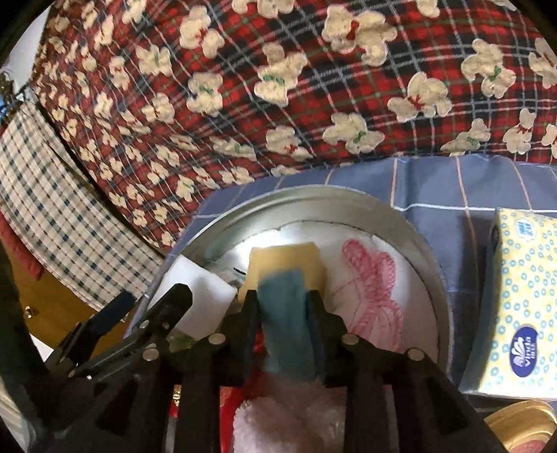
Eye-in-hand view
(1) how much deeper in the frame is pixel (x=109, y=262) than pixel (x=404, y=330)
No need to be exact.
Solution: 57 cm.
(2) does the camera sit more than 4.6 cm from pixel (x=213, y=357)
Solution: Yes.
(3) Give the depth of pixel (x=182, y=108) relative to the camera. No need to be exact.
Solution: 28 cm.
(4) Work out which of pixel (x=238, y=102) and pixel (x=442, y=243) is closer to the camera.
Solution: Pixel (x=442, y=243).
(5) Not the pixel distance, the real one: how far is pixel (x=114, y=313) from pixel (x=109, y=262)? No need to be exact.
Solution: 74 cm.
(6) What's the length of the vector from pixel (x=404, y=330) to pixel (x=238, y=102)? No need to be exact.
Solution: 30 cm.
